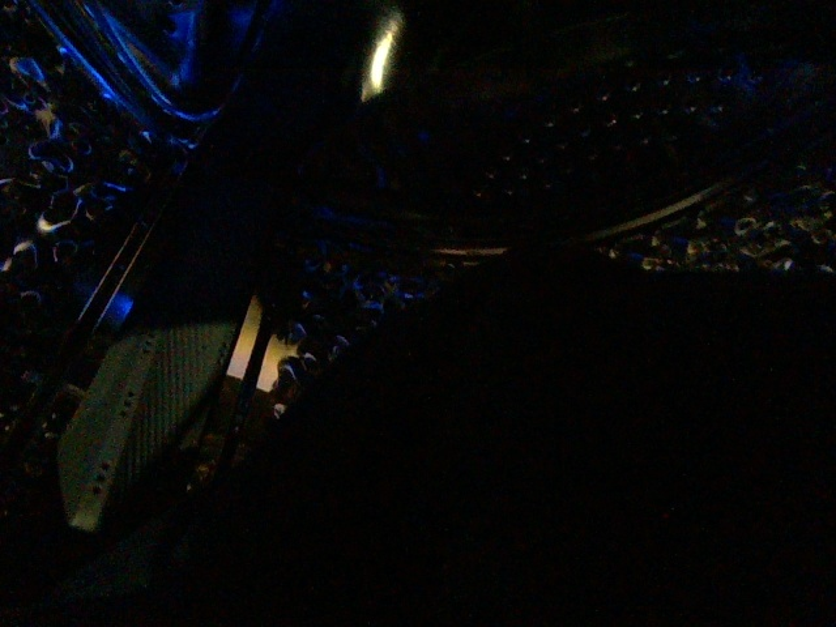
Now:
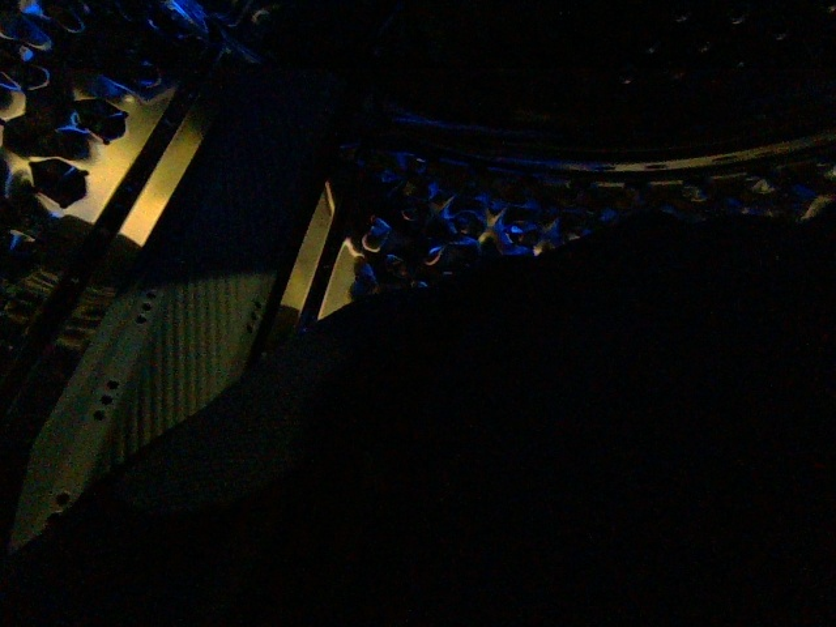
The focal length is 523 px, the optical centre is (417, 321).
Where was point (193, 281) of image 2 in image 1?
[180, 326]
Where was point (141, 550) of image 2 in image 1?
on the gripper
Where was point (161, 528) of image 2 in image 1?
on the gripper
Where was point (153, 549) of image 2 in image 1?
on the gripper
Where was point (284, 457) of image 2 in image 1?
on the gripper
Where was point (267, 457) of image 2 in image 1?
on the gripper
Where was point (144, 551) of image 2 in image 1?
on the gripper
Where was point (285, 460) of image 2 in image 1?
on the gripper
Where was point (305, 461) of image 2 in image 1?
on the gripper
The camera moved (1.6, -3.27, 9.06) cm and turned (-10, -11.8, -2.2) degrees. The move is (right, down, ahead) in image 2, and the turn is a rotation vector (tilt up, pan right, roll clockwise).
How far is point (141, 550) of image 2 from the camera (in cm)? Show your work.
Match in image 1: it moves with the camera, so can't triangulate
Depth by eye ≈ 6.5 cm
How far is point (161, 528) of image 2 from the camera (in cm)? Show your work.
Match in image 1: it moves with the camera, so can't triangulate
Depth by eye ≈ 6.8 cm
